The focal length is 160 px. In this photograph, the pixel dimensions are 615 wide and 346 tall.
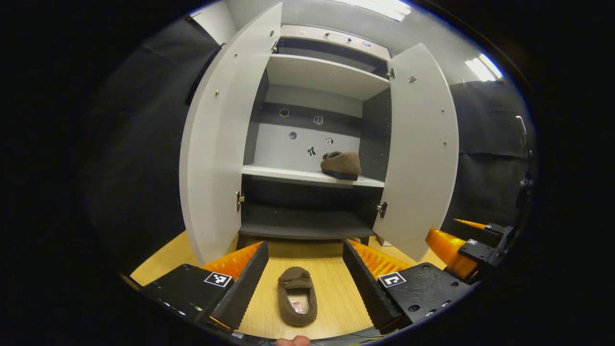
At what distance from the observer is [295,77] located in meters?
0.52

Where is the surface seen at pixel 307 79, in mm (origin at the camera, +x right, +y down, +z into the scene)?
(2, -456, 523)

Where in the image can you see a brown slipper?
(297, 297)

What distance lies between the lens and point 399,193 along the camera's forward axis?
0.38 meters

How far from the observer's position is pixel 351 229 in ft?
1.56

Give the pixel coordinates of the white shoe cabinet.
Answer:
(312, 175)

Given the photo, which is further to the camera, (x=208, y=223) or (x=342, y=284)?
(x=342, y=284)

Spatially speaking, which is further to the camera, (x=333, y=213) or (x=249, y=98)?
(x=333, y=213)

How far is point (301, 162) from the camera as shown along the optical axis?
0.70 metres

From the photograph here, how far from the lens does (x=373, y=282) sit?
65 mm

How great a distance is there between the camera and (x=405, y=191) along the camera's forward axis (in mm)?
355

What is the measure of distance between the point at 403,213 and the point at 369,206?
0.602ft

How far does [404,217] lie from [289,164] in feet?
1.74

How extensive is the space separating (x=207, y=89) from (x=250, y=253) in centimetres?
22.0

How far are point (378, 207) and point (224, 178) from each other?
0.45 metres

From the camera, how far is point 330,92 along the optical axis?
2.077 ft

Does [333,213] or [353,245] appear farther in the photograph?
[333,213]

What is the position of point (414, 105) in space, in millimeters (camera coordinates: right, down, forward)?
(313, -230, 321)

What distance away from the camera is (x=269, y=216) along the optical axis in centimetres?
51.8
